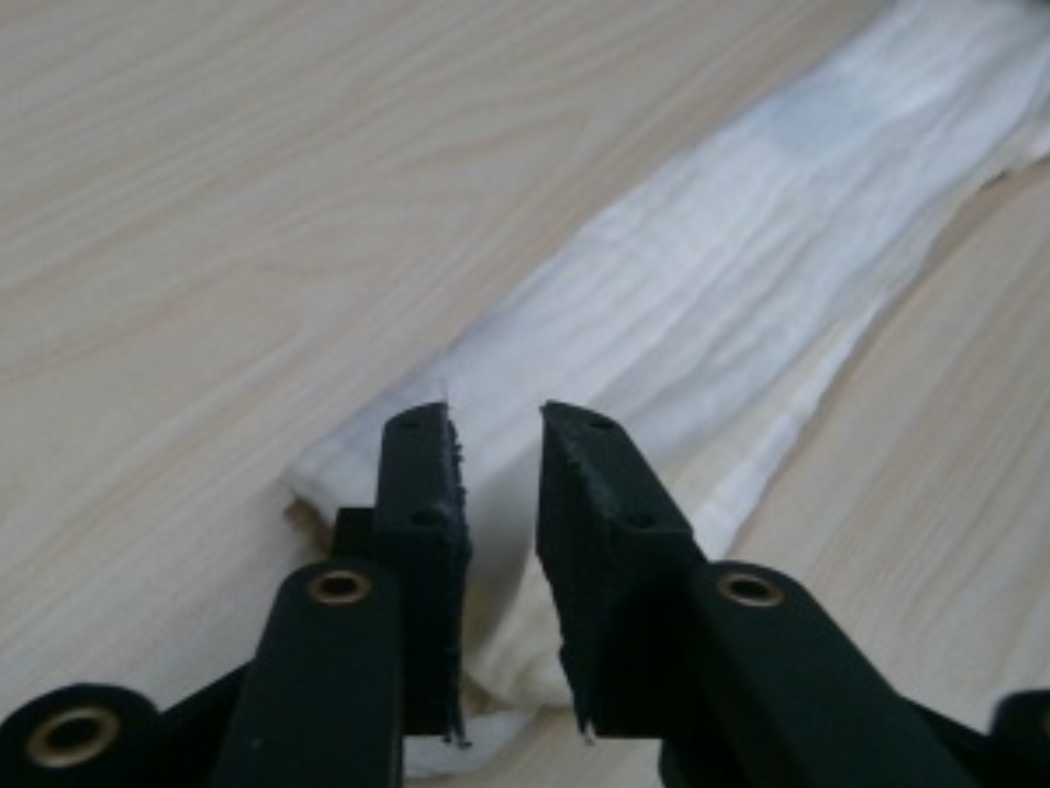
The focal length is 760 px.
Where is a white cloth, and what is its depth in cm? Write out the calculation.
Location: (691, 320)
Opposite edges: (621, 205), (799, 426)
Apparent size = √((799 - 621)² + (426 - 205)²) = 284 px
Actual size ≈ 7.4 cm
Distance = focal length · actual size / apparent size = 760 · 7.4 / 284 = 19.8 cm
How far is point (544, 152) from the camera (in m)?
0.236
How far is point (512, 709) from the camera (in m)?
0.137
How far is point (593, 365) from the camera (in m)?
0.179
